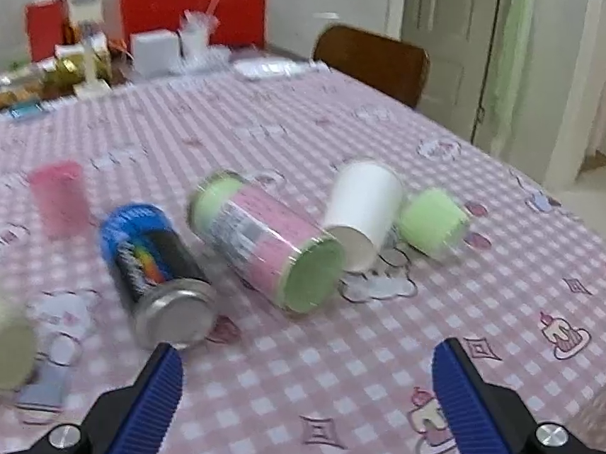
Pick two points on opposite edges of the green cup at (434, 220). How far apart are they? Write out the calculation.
Real size ≈ 5.8 cm
Opposite edges: (417, 250), (449, 195)
Apparent size = √((449 - 417)² + (250 - 195)²) = 64 px
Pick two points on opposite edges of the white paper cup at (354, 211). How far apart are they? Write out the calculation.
Real size ≈ 6.0 cm
Opposite edges: (327, 200), (391, 228)
Apparent size = √((391 - 327)² + (228 - 200)²) = 70 px
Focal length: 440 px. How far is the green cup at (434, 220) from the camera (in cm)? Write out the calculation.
Depth = focal length · real size / apparent size = 440 · 5.8 / 64 = 39.9 cm
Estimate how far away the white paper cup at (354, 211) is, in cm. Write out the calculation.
Depth = focal length · real size / apparent size = 440 · 6.0 / 70 = 37.7 cm
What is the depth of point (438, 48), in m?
2.287
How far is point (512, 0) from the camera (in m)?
1.857
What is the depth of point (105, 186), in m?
0.483
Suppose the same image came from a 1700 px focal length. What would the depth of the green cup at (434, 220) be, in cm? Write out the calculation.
Depth = focal length · real size / apparent size = 1700 · 5.8 / 64 = 154.1 cm
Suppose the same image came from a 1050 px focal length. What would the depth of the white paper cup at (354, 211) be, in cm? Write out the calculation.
Depth = focal length · real size / apparent size = 1050 · 6.0 / 70 = 90.0 cm
